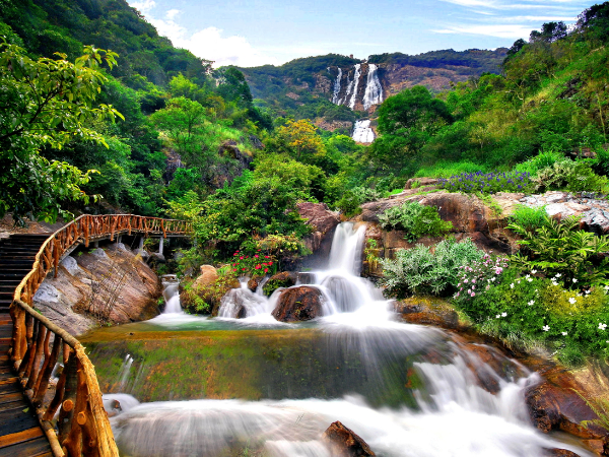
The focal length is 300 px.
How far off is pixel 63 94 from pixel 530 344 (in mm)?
9257

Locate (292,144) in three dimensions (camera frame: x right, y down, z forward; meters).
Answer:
(-1.09, -7.94, 28.62)

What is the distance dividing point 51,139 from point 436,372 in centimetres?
796

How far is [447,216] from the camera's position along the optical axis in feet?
39.9

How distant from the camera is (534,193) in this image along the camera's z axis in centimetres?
1218

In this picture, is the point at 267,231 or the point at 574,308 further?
the point at 267,231

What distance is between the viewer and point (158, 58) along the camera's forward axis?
46314 mm

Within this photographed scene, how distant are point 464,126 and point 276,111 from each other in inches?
2328

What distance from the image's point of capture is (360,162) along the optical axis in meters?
25.8

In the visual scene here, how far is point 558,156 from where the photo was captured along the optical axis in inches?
518

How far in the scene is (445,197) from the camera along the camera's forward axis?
12413 mm

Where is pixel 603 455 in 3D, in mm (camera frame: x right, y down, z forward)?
(4345, 3296, 4358)

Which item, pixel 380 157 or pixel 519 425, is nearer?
pixel 519 425

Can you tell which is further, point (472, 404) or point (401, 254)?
point (401, 254)

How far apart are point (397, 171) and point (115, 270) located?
1960cm

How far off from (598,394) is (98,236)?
578 inches

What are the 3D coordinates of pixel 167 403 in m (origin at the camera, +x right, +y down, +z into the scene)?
(-2.44, 3.13, 5.40)

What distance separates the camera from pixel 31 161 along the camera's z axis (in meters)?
4.19

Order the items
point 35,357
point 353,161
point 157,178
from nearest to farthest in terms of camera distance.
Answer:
1. point 35,357
2. point 157,178
3. point 353,161

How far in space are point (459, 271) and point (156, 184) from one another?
19062 millimetres

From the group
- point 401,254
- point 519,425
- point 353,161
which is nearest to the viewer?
point 519,425

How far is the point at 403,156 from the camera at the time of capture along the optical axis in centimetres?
2276

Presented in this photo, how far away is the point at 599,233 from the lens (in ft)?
26.5
